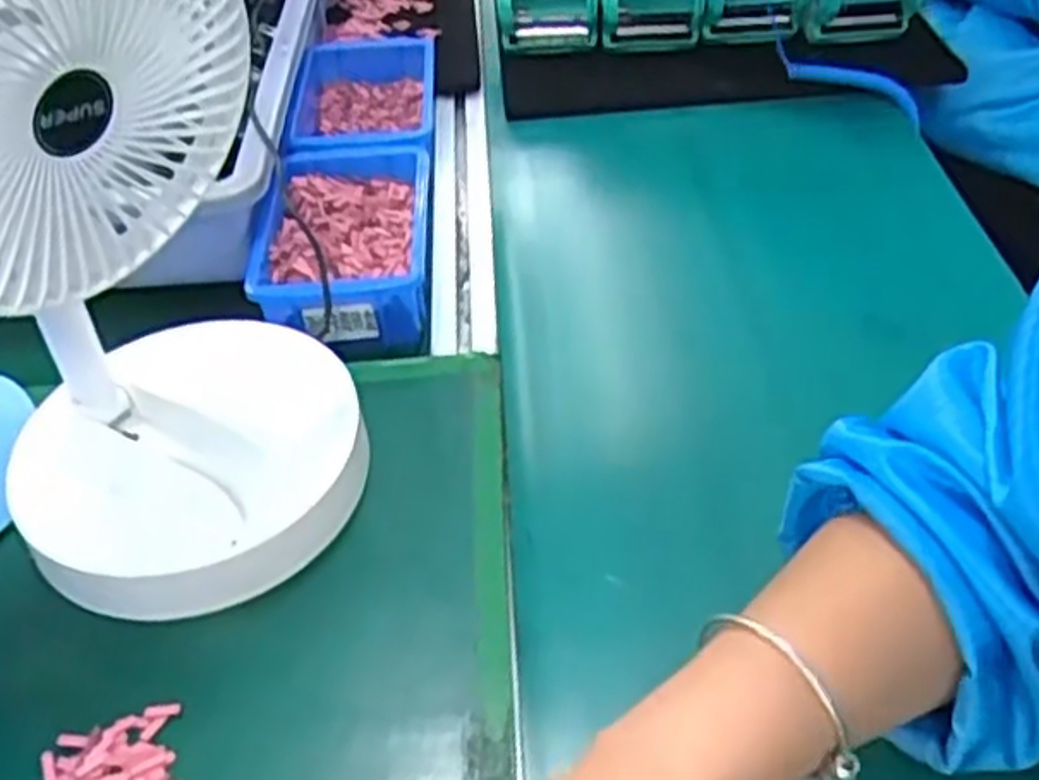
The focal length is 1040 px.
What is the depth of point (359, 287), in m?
0.585
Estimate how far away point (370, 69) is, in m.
0.694
